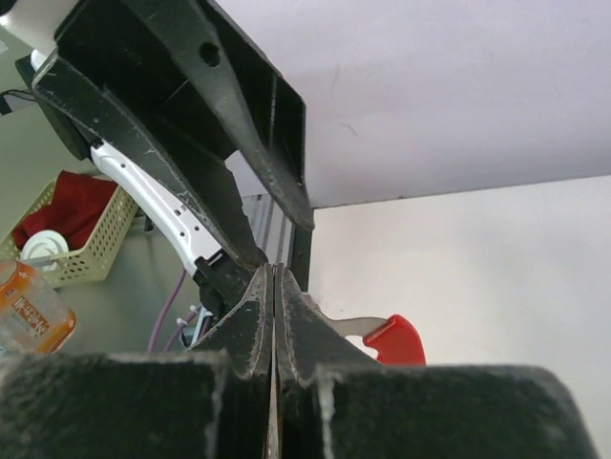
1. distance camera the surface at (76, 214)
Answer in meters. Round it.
Close to 0.81 meters.
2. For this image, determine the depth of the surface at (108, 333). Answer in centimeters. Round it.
62 centimeters from the camera.
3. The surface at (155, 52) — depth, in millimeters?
170 millimeters from the camera.
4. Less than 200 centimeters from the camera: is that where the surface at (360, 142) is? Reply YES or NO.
YES.
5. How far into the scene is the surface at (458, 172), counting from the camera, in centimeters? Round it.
It's 76 centimeters away.
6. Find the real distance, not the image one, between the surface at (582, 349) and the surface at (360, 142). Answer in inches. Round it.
I get 17 inches.
